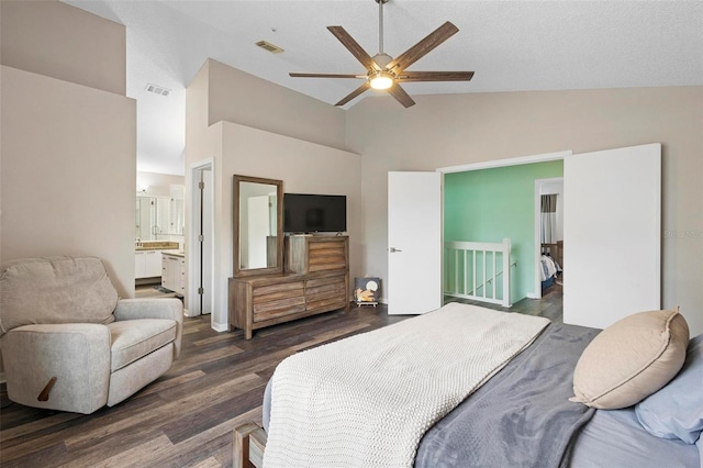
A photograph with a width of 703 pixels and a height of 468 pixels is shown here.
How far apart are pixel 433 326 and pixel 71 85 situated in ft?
11.7

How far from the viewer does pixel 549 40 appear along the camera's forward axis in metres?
2.72

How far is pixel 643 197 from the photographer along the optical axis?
3.05 m

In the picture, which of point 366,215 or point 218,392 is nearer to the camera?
point 218,392

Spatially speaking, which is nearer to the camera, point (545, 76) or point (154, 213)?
point (545, 76)

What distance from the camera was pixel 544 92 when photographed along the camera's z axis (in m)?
3.77

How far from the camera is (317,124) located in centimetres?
530

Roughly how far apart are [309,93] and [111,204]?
10.6ft

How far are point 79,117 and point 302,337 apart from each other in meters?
2.95

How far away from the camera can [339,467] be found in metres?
1.07

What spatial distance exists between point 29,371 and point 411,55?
3.27 m

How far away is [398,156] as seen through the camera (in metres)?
5.12

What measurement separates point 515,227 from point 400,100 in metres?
3.52

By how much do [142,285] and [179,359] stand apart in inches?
174

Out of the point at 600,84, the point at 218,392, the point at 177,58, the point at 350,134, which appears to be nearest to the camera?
the point at 218,392

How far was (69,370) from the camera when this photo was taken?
201cm

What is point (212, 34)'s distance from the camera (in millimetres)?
3699

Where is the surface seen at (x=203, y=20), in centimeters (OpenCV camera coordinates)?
(-156, -225, 343)

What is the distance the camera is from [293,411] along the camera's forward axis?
126cm

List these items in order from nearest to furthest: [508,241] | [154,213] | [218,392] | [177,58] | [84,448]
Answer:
[84,448] → [218,392] → [177,58] → [508,241] → [154,213]

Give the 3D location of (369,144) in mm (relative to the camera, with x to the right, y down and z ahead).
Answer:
(305, -1509, 5480)

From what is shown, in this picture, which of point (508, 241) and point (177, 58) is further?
point (508, 241)

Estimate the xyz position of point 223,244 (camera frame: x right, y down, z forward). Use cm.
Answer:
(-152, 12, 386)
